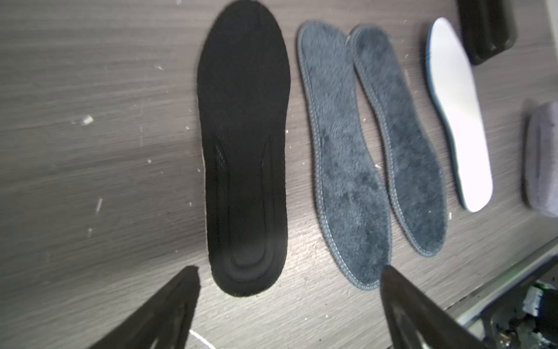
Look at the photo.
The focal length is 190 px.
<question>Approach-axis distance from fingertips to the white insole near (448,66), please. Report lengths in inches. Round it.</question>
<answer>roughly 8in</answer>
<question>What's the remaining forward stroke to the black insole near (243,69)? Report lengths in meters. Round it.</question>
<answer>roughly 0.12m</answer>
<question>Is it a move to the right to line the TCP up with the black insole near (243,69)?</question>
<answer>nope</answer>
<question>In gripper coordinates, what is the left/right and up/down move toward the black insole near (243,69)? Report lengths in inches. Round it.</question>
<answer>1in left, 3in up</answer>
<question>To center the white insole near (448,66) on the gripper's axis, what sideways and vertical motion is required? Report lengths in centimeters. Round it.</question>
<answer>21cm right, 8cm up</answer>
